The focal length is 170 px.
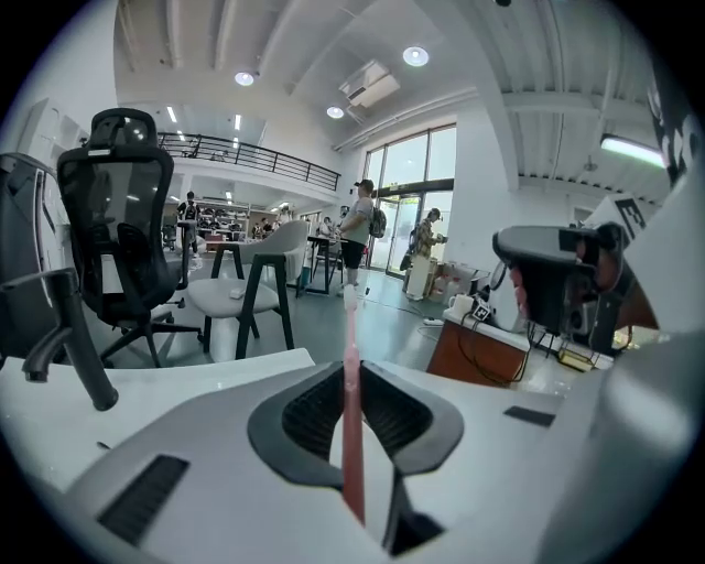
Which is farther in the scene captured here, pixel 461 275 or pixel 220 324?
pixel 461 275

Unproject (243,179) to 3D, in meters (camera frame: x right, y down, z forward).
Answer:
(-3.213, -3.061, 3.997)

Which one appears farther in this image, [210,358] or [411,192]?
[411,192]

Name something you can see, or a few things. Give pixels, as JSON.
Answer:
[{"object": "toothbrush", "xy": [351, 419]}]

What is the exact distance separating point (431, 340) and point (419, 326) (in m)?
0.288

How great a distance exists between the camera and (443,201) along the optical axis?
3.424 metres

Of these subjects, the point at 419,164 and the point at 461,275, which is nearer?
the point at 461,275

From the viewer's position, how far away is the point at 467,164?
2642 mm

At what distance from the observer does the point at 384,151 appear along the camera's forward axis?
454.7 centimetres

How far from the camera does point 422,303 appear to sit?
8.533 ft

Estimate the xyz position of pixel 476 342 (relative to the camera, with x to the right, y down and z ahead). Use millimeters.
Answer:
(554, 272, 608)

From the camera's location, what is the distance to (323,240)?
76.21 inches

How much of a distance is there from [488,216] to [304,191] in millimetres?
5375

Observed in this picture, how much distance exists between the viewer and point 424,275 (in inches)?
110.50

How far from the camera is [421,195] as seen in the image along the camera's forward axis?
3.829 meters

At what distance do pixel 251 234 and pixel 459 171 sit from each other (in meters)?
6.287

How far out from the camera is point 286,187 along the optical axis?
4.856 metres

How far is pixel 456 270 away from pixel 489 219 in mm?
1190
